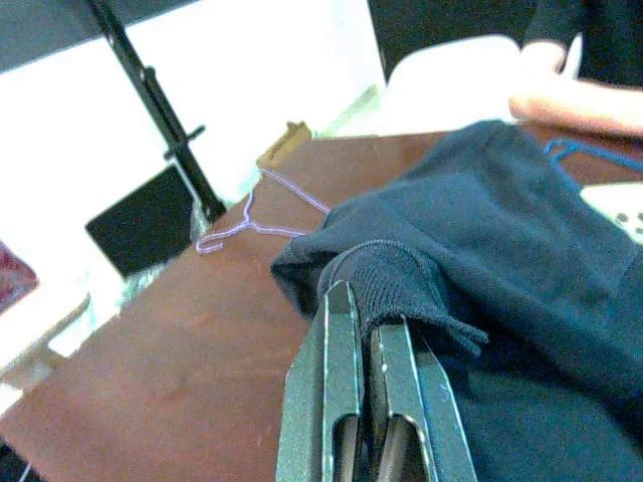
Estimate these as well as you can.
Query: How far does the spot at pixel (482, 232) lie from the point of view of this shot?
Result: roughly 14.3 centimetres
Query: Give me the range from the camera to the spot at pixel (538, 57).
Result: roughly 69.5 centimetres
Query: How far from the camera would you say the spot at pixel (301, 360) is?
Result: roughly 7.7 centimetres
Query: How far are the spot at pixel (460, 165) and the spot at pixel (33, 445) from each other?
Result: roughly 52.5 centimetres
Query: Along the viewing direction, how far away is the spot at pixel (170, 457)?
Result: roughly 37.0 centimetres
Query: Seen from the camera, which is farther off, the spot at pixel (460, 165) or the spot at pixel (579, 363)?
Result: the spot at pixel (460, 165)
